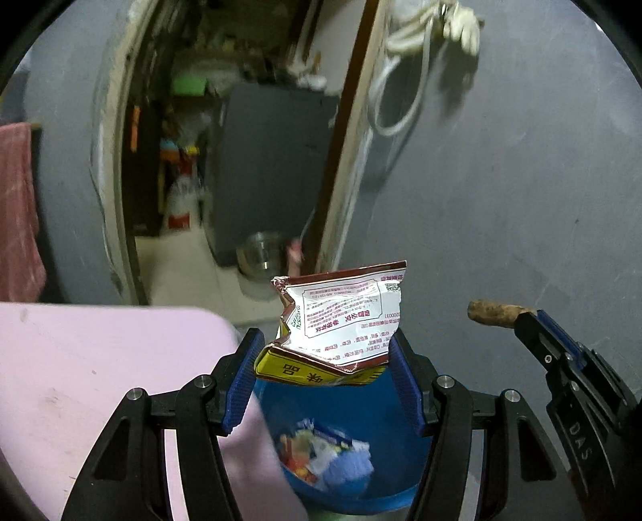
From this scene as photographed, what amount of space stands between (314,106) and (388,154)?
1.456ft

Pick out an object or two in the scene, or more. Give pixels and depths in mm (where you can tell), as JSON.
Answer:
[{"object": "blue bin", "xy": [401, 498]}, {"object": "grey wall", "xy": [521, 180], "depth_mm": 374}, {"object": "crumpled snack wrapper", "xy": [341, 320], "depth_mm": 106}, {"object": "pink table", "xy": [80, 372]}]

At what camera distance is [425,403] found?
0.065 metres

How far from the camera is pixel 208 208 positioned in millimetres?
1148

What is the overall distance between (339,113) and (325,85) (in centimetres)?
57.8

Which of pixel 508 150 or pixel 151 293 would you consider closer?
pixel 508 150

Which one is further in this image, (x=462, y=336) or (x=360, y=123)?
(x=360, y=123)

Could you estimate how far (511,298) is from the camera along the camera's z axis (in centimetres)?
42.8

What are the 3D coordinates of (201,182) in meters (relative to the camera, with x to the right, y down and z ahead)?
(-0.745, -0.541, 1.322)

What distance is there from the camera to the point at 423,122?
58.3 cm

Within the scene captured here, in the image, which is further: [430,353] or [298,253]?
[298,253]

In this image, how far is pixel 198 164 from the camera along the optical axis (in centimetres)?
129.3

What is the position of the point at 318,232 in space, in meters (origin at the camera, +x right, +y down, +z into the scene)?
(-0.011, -0.137, 0.888)

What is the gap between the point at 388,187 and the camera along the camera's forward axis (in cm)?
75.4

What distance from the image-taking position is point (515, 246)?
414 millimetres

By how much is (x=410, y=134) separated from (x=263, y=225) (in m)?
0.727

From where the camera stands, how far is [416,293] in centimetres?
69.1

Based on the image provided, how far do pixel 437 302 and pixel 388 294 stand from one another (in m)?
0.596
